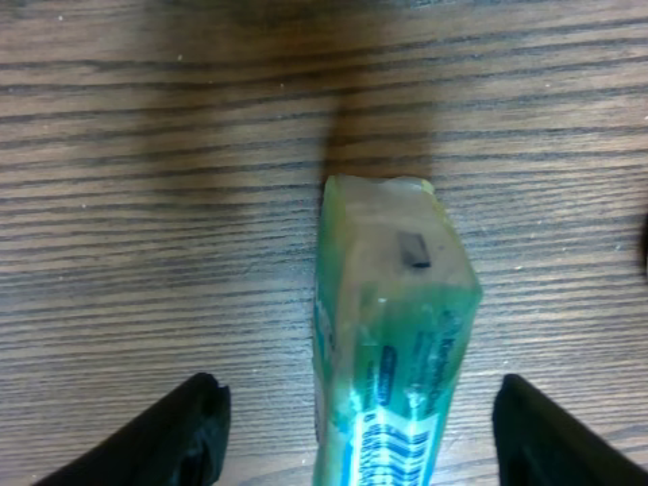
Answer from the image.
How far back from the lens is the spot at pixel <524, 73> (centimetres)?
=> approx. 9.9 cm
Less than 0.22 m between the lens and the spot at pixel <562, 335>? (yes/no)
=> yes
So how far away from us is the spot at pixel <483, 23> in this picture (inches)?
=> approx. 3.7 in
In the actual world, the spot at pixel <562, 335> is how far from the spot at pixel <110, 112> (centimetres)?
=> approx. 14.5 cm
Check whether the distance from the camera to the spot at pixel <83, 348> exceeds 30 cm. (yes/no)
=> no
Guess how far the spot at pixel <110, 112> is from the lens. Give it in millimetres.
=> approx. 108 mm
